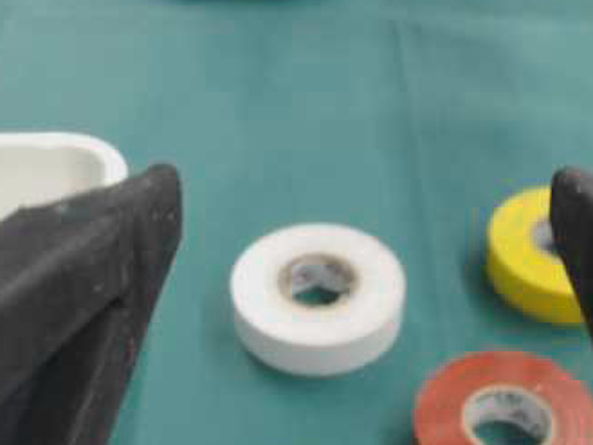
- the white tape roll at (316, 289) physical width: 7.3cm
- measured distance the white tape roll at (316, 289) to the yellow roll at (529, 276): 9.7cm
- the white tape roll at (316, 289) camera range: 52.9cm
